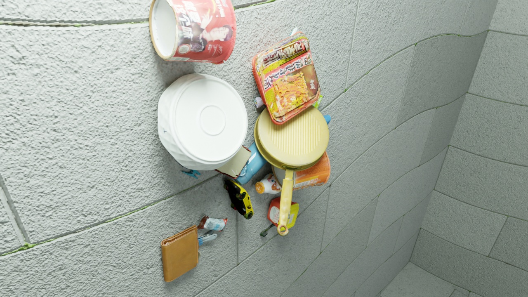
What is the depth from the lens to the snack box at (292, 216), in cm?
122.3
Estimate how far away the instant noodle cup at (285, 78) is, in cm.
92.5
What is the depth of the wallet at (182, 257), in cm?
97.5
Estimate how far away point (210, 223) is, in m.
1.014
